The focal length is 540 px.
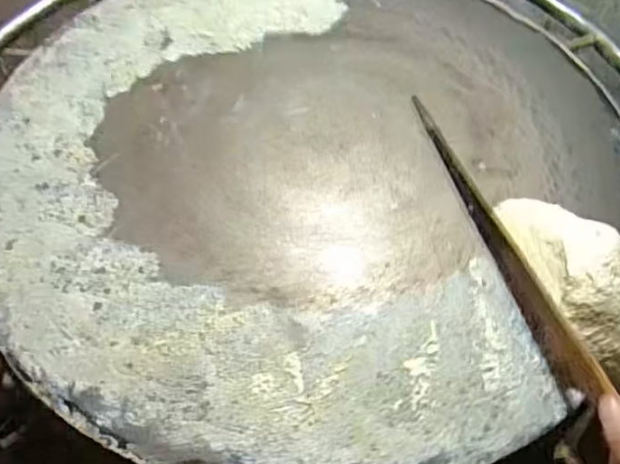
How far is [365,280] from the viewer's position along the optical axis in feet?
1.478

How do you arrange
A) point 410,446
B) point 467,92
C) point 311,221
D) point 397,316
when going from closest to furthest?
point 410,446
point 397,316
point 311,221
point 467,92

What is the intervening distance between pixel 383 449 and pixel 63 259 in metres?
0.300

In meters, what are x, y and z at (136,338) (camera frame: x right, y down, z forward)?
(-0.133, 0.083, 0.424)

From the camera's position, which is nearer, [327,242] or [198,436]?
[198,436]

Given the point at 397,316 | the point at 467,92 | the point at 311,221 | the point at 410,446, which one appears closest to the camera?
the point at 410,446

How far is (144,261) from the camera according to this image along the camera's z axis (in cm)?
46.2

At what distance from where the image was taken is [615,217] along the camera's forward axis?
489 mm

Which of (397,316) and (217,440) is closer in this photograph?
(217,440)

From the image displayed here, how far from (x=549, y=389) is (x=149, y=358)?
307mm

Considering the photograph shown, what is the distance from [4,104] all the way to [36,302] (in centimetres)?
23.7

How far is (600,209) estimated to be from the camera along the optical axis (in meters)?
0.494

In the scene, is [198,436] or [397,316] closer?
[198,436]

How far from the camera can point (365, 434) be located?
38.4cm

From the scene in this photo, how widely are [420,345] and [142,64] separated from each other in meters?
0.410

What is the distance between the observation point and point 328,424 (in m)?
0.388

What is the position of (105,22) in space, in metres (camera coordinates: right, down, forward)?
(-0.226, -0.232, 0.631)

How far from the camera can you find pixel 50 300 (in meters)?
0.441

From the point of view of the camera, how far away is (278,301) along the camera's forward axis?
440 mm

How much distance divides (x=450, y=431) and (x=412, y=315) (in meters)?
0.094

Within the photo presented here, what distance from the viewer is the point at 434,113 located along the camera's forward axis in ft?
1.815

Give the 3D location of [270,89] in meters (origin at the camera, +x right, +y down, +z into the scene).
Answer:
(-0.040, -0.146, 0.571)

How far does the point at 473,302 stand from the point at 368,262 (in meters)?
0.094
